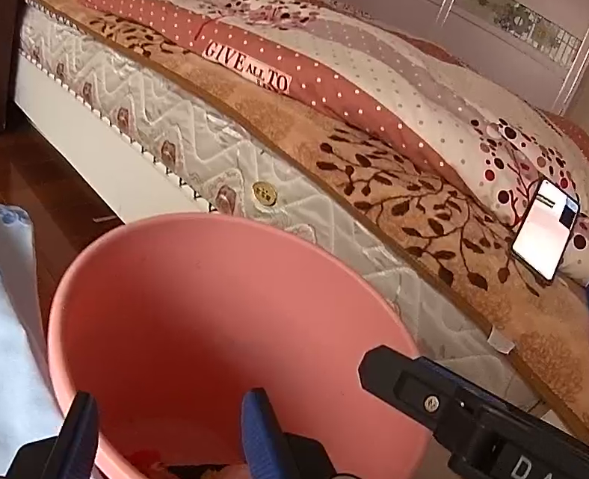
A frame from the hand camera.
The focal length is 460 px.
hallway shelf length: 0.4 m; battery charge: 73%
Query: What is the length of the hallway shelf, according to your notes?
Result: The hallway shelf is 0.4 m long.
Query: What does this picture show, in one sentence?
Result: It shows a view over your gripper of a pink open container beside a bed that has patterned bedding and a lit phone on it.
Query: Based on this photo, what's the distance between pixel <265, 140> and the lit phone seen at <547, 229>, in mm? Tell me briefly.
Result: Approximately 418 millimetres.
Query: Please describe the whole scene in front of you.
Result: A pink, round, open container sits in front of my gripper, next to a bed with a patterned mattress, a brown leafy cover and a red and cream quilt. A phone with its screen lit lies on the bed, and some light blue fabric is at the left edge. Dark reddish-brown flooring shows at the left, beside the bed.
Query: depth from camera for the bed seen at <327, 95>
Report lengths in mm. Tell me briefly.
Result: 652 millimetres.
